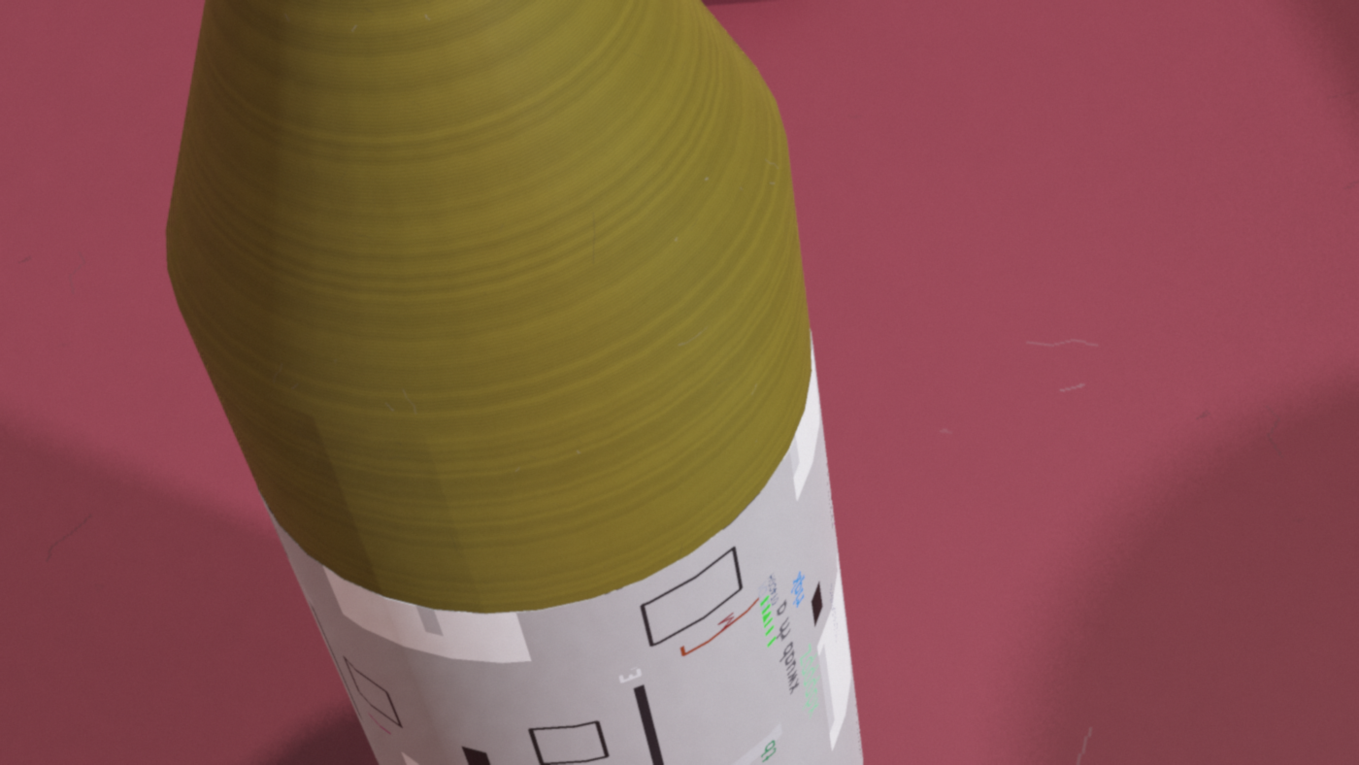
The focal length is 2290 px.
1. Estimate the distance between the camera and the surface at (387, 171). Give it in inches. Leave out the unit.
9.4
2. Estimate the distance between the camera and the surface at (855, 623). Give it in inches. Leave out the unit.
17.7
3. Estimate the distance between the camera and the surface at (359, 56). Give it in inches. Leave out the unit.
9.2
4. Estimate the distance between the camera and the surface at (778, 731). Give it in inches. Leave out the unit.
12.8
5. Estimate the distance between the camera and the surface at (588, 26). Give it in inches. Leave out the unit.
9.4
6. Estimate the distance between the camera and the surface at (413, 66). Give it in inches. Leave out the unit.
9.2
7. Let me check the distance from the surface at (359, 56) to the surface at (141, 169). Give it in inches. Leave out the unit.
13.5
